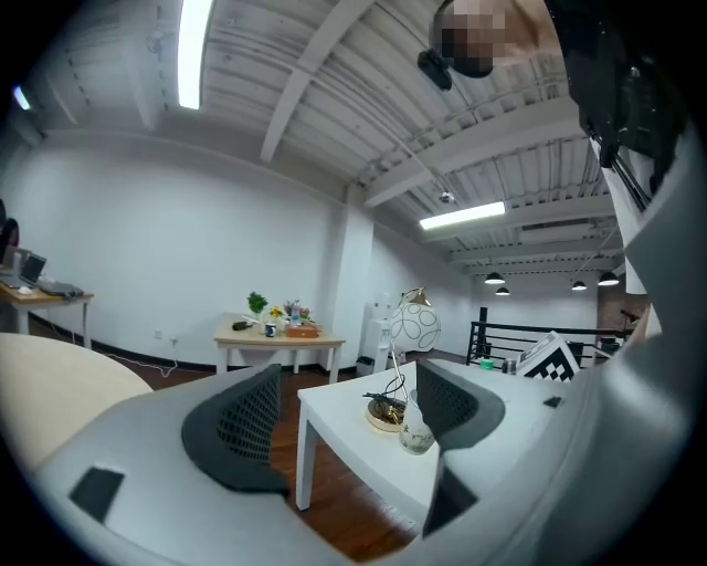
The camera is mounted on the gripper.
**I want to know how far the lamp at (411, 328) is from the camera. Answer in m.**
The depth is 0.37 m.

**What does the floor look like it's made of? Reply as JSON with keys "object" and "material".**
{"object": "floor", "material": "wood"}

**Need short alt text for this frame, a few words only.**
Fisheye gripper view of a white-walled workspace

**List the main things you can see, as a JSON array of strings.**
["white table", "desk lamp", "white vase", "wooden table", "green plant", "yellow flowers", "laptop", "black railing", "pendant lamps", "ceiling strip lights", "person"]

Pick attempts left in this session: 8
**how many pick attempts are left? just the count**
8 attempts

